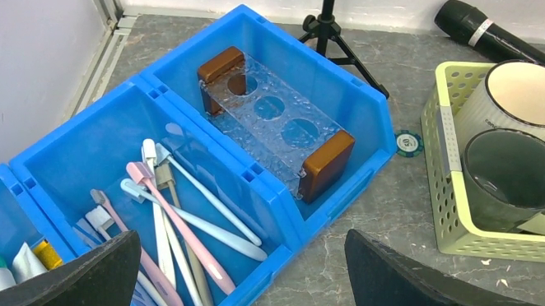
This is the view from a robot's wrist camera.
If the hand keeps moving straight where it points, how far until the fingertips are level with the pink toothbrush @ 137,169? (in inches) ~7.4 in
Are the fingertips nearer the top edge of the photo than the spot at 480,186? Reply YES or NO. NO
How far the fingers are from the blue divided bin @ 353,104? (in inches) ~10.5 in
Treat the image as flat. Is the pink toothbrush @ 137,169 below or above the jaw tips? above
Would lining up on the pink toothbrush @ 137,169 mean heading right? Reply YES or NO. NO
